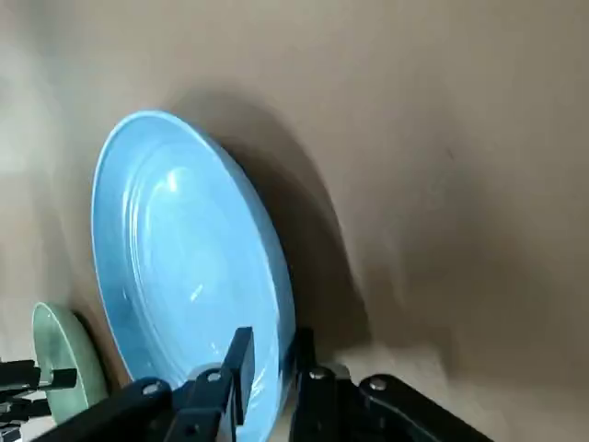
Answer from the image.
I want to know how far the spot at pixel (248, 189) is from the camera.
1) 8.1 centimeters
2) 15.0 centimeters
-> 2)
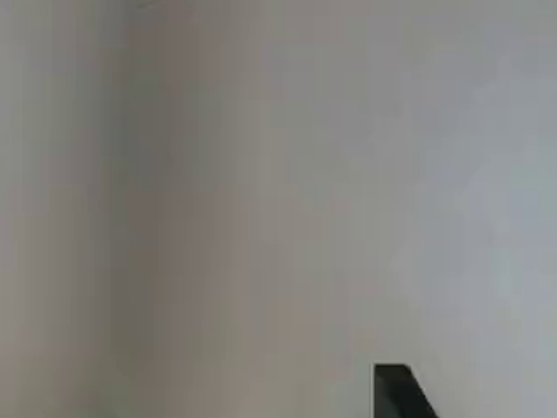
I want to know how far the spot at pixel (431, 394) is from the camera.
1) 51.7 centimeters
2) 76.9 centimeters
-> 2)
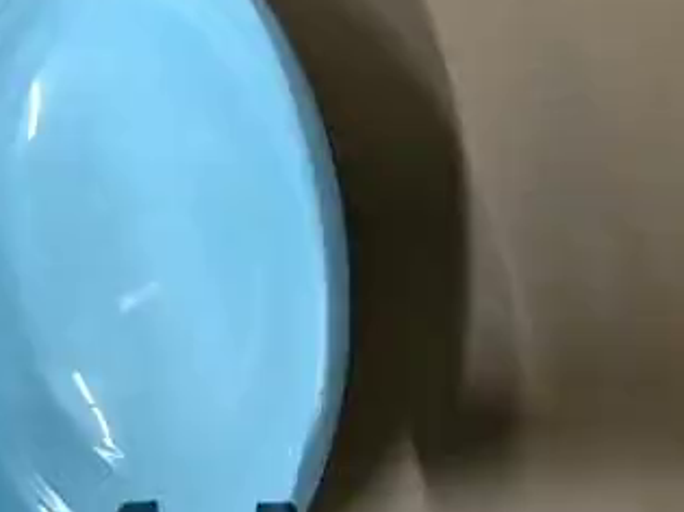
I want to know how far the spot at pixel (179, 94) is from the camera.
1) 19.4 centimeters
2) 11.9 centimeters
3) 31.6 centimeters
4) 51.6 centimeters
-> 1)
